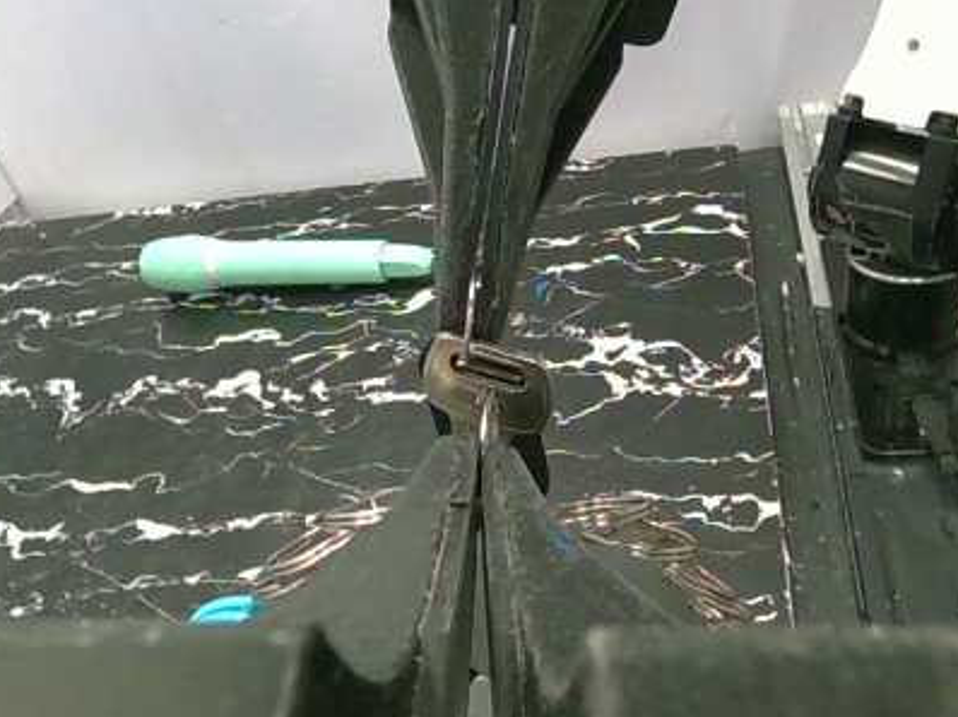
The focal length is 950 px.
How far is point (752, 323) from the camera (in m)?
0.596
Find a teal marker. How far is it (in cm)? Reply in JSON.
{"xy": [188, 265], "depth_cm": 73.0}
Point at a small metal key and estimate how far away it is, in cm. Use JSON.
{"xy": [463, 374], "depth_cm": 15.6}
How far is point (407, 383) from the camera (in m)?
0.617
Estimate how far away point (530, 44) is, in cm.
15.3
